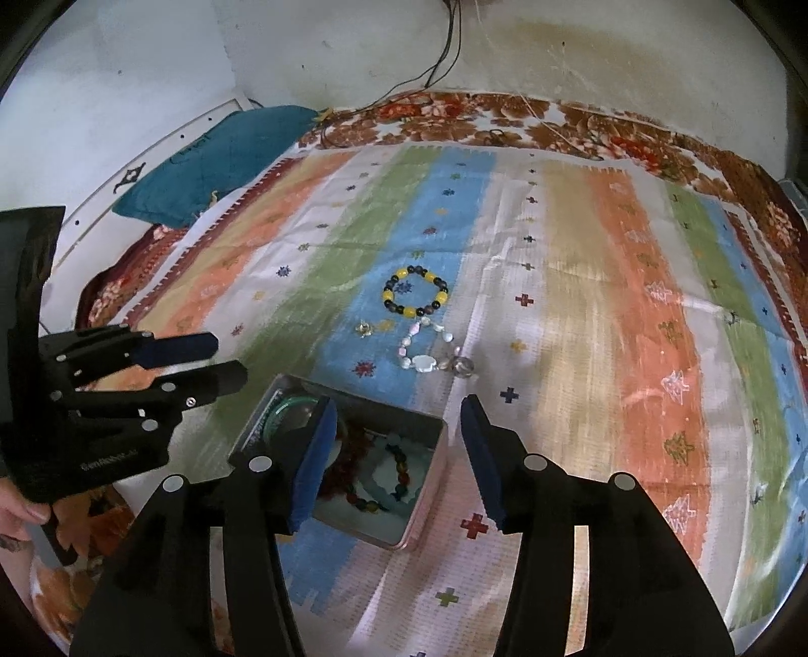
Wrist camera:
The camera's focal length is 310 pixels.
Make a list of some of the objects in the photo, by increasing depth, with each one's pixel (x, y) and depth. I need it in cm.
metal tin box: [425, 435], 22.2 cm
green bangle: [274, 417], 23.1 cm
white beaded bracelet: [463, 367], 28.7 cm
black and yellow bracelet: [388, 294], 36.5 cm
teal pillow: [173, 194], 62.3 cm

